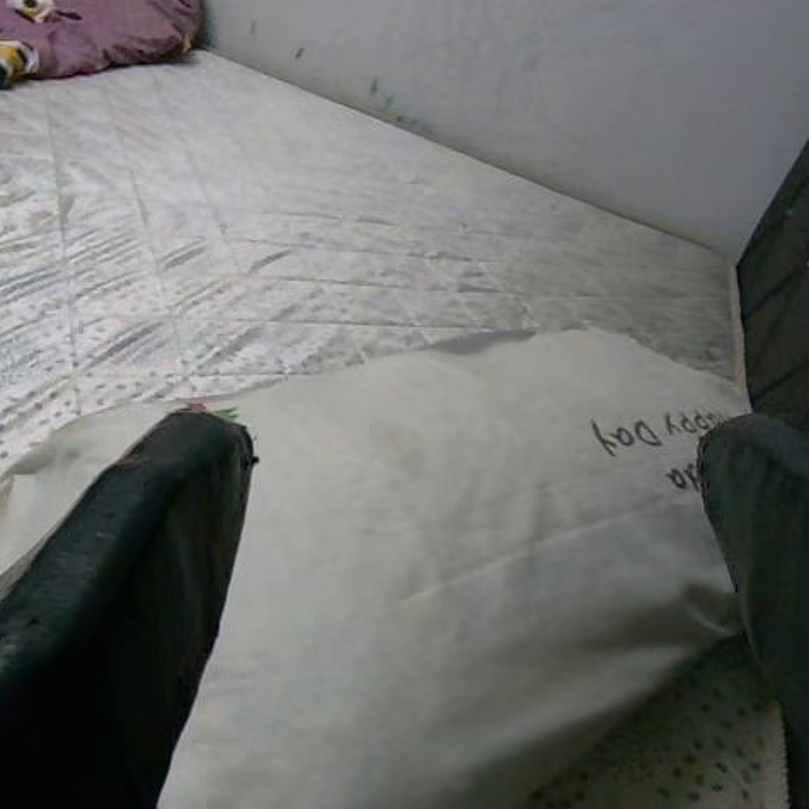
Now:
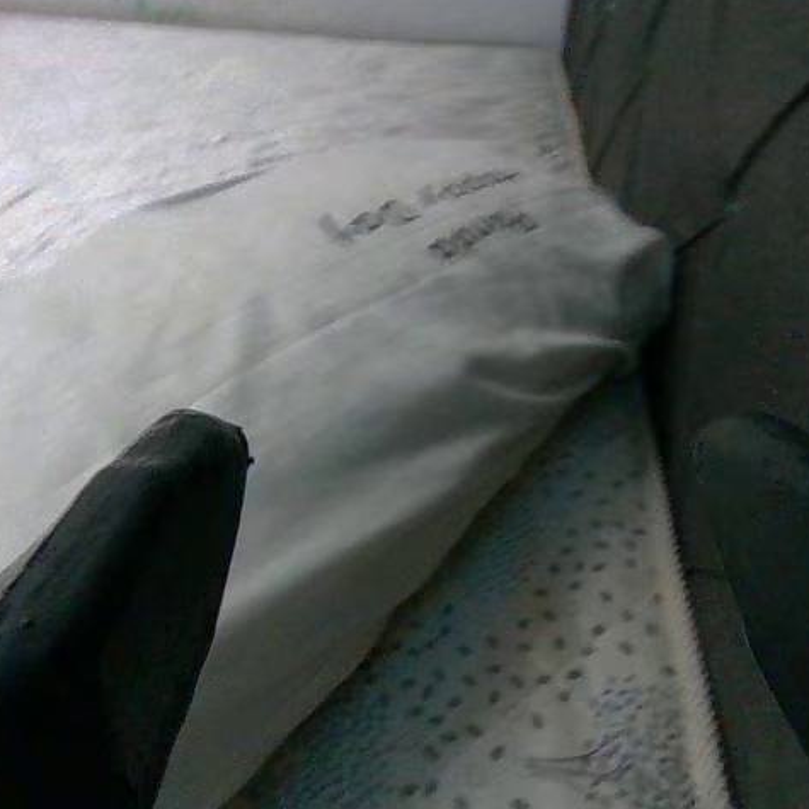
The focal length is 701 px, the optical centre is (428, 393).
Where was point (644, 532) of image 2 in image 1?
[760, 768]
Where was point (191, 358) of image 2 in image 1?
[496, 521]
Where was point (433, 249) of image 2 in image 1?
[670, 477]
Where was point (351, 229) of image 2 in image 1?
[611, 440]
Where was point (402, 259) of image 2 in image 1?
[648, 479]
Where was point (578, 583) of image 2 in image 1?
[696, 795]
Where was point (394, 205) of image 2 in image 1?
[643, 426]
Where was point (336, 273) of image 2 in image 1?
[600, 477]
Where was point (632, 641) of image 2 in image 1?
out of view
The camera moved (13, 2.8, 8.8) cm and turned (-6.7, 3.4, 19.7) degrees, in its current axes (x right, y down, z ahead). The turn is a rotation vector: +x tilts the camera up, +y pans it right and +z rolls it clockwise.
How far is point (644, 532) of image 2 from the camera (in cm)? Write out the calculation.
Match in image 1: (760, 768)
Lens distortion: small
Without the rotation = (760, 768) rotated by (6.7, -3.4, -19.7) degrees = (783, 546)
Disparity in x = 783 - 644 = 139 px
Pixels from centre = 783 - 428 = 355 px
Depth = (focal length * move right - pixels from centre * move ahead) / disparity = (701 * 13 - 355 * 8.8) / 139 = (9113 - 3124) / 139 = 5989 / 139 = 43.1 cm
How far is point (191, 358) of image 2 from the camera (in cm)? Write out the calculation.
Match in image 1: (496, 521)
Lens distortion: small
Without the rotation = (496, 521) rotated by (6.7, -3.4, -19.7) degrees = (479, 416)
Disparity in x = 479 - 191 = 288 px
Pixels from centre = 479 - 428 = 51 px
Depth = (focal length * move right - pixels from centre * move ahead) / disparity = (701 * 13 - 51 * 8.8) / 288 = (9113 - 448.8) / 288 = 8664.2 / 288 = 30.1 cm
